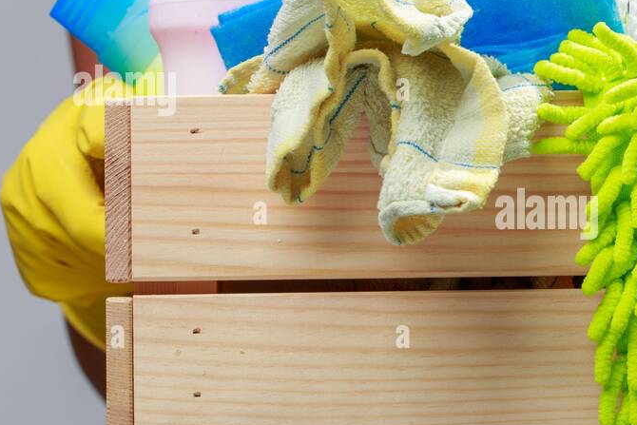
As for the wooden crate at (396, 355) and the yellow rubber glove at (65, 210), the farther away is the yellow rubber glove.
The depth of the yellow cleaning cloth is 0.77m.
In camera coordinates, the spot at pixel (304, 142) has a depth of 0.76m.
